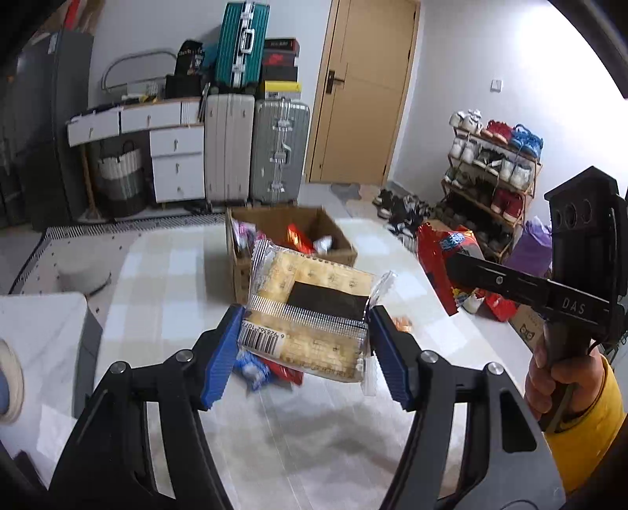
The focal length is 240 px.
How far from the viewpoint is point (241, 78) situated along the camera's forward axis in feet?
4.181

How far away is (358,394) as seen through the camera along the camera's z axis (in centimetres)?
33.2

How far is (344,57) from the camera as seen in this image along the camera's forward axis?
1745 millimetres

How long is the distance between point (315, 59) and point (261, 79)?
2.322 ft

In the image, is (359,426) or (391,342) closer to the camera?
(391,342)

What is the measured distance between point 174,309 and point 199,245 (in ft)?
0.697

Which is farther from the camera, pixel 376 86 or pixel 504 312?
pixel 376 86

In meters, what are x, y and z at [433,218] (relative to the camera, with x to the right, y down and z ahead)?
(1.142, -0.266, 1.990)

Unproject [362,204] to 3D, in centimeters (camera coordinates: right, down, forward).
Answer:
(50.2, -38.8, 213.7)

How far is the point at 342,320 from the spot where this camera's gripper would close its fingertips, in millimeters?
22

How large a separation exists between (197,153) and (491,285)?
169.6cm

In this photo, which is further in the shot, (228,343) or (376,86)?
(376,86)

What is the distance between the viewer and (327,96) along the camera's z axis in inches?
76.97

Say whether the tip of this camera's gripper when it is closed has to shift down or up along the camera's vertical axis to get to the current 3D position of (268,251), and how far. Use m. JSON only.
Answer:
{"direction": "up", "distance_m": 0.033}

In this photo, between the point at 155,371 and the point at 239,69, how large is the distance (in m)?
1.713

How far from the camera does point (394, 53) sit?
71.97 inches

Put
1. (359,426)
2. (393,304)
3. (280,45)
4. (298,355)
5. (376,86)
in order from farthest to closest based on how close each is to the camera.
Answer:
(376,86)
(280,45)
(393,304)
(359,426)
(298,355)

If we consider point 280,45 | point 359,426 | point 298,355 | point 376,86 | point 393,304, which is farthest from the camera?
point 376,86

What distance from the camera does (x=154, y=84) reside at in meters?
1.250

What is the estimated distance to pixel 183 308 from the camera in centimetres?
41.6

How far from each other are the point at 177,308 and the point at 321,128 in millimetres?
2169

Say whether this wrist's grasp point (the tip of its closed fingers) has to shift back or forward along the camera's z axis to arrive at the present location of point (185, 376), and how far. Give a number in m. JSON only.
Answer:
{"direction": "back", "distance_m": 0.065}

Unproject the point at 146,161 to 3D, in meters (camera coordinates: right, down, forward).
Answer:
(-1.197, -0.648, 1.439)

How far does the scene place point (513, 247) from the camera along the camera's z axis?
1.427 metres

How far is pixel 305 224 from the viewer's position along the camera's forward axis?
2.005 ft

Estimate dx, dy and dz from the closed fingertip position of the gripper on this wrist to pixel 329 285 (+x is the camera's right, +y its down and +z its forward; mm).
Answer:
(13, -15, 0)

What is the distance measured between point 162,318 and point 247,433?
260 millimetres
